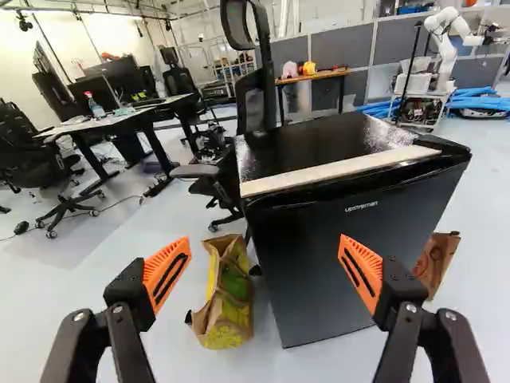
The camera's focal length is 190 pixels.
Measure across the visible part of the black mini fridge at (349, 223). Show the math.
Real size ≈ 44.6 cm
Edge pixels: (254, 243), (447, 203)
Size in pixels = √((447 − 254)² + (243 − 203)²) = 197 px
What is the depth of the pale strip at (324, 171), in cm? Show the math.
Real size ≈ 41.5 cm
Edge pixels: (239, 190), (432, 148)
Size in pixels = √((432 − 239)² + (190 − 148)²) = 198 px
Distance = focal length × real size ÷ size in pixels = 190 × 41.5 ÷ 198 = 39.8 cm
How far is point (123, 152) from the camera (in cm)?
284.8
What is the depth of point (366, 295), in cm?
13.1
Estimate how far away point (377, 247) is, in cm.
47.4
